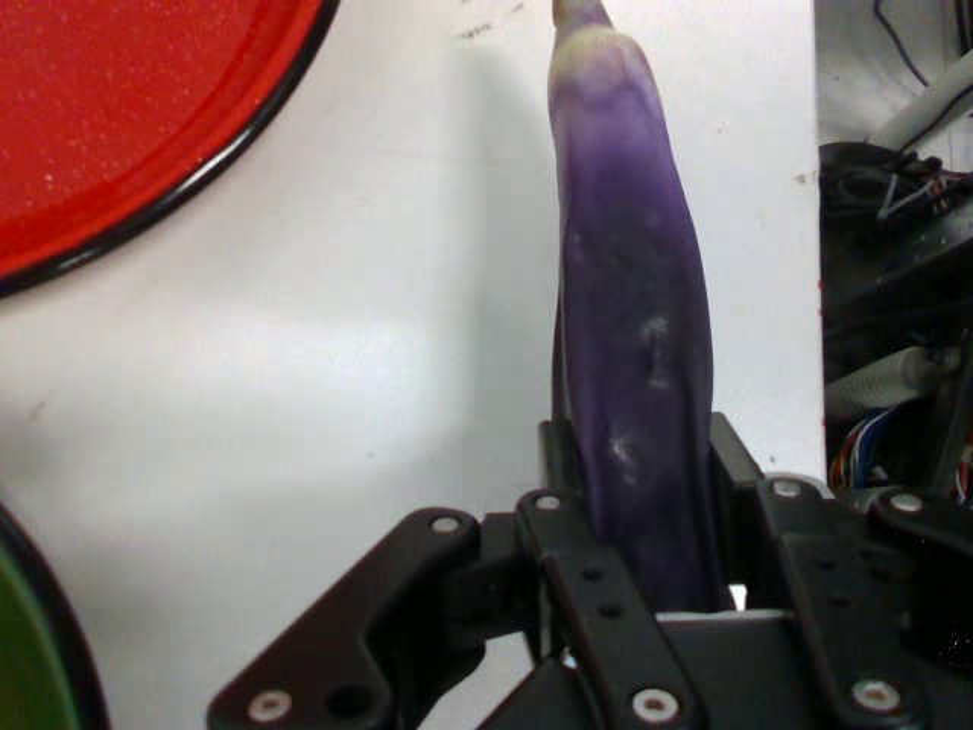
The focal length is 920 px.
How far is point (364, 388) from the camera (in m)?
0.243
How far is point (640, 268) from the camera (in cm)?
17.8
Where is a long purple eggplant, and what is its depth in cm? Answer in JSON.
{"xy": [636, 349], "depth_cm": 17.2}
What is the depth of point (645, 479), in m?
0.164
